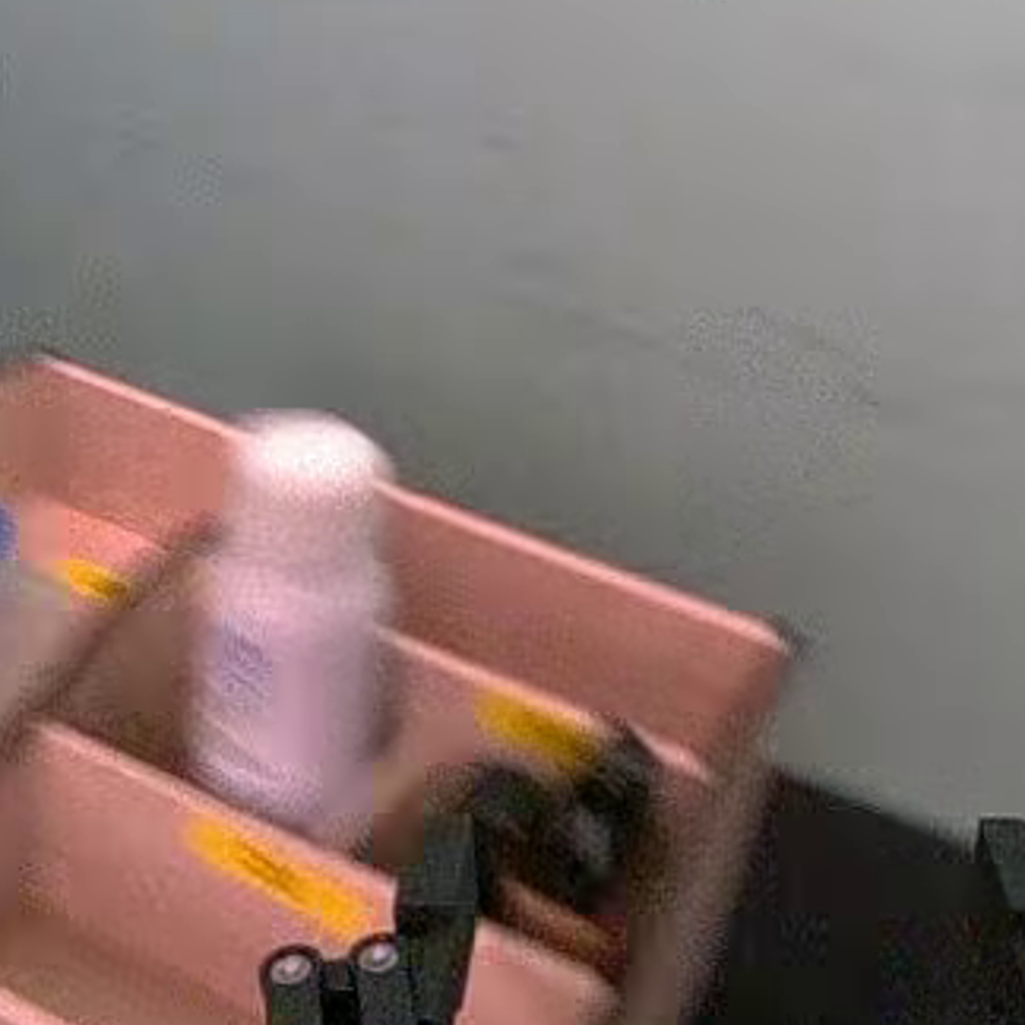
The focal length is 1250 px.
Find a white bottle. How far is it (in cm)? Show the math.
Pixel: (292, 593)
Opposite edges: (276, 819), (308, 412)
Size in pixels = √((308 - 276)² + (819 - 412)²) = 408 px
True size ≈ 10.3 cm
Distance from the camera = focal length · true size / size in pixels = 1250 · 10.3 / 408 = 31.6 cm
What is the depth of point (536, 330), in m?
0.49
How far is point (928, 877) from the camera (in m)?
0.48
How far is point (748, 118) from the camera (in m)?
0.43
